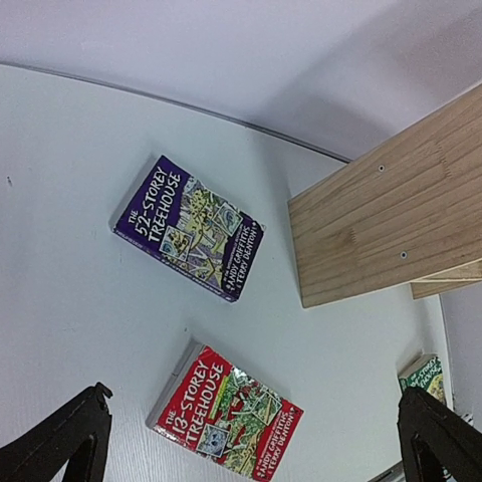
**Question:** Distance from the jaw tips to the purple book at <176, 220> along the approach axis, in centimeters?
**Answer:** About 35.7 cm, forward only.

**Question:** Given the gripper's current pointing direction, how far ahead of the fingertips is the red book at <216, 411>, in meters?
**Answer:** Approx. 0.201 m.

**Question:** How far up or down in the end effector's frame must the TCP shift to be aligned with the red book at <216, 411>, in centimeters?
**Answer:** Move the gripper 28.8 cm down.

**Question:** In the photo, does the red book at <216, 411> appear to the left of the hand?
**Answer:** Yes

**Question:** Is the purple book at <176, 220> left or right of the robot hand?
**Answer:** Left, no doubt.

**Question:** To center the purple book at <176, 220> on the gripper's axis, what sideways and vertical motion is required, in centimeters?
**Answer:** Move 11.2 cm left and 9.0 cm down.

